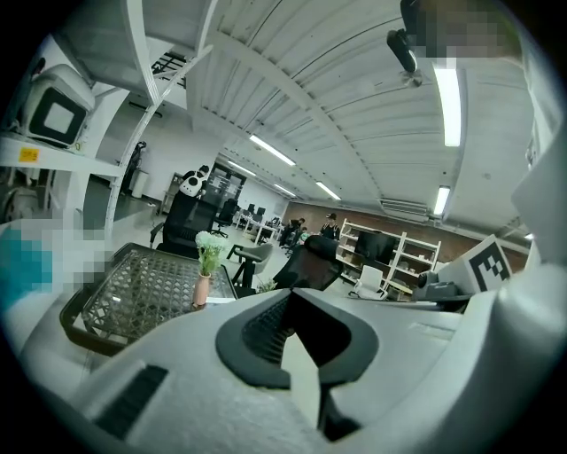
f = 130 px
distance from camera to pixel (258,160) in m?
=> 4.71
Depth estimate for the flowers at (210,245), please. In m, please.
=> 0.43
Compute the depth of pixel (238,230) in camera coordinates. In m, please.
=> 5.13
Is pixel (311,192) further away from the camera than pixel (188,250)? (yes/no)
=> Yes
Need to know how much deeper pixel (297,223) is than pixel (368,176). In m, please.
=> 1.87
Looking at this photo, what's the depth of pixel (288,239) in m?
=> 4.82
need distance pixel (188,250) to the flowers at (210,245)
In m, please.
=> 1.11
